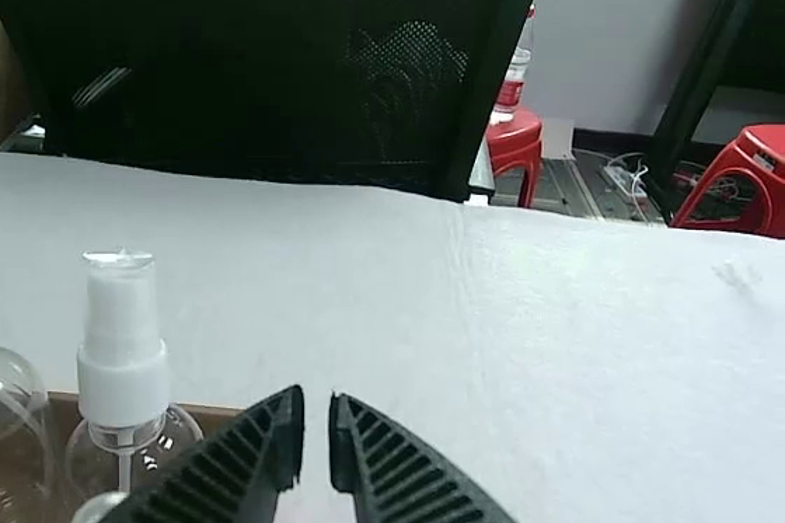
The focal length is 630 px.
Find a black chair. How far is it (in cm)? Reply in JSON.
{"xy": [282, 84], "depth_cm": 58.8}
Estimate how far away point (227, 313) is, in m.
0.37
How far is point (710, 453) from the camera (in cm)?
34.0
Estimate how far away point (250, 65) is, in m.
0.58
